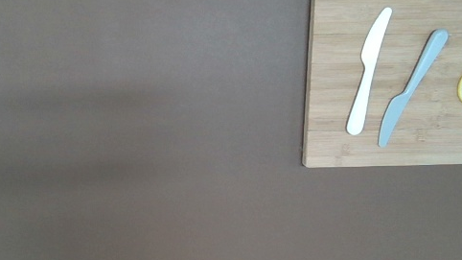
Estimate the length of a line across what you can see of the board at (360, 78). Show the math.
Actual size: about 21.5 cm
Endpoints: (307, 78), (459, 78)
Size in pixels = 459 - 307 = 152 px
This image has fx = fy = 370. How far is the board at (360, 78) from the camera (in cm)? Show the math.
Depth = focal length * actual size / size in pixels = 370 * 21.5 / 152 = 52.3 cm
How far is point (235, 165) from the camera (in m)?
0.550
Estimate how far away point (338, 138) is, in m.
0.532
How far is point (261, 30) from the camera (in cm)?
50.7
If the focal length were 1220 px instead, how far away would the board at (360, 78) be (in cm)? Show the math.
Depth = focal length * actual size / size in pixels = 1220 * 21.5 / 152 = 172.6 cm
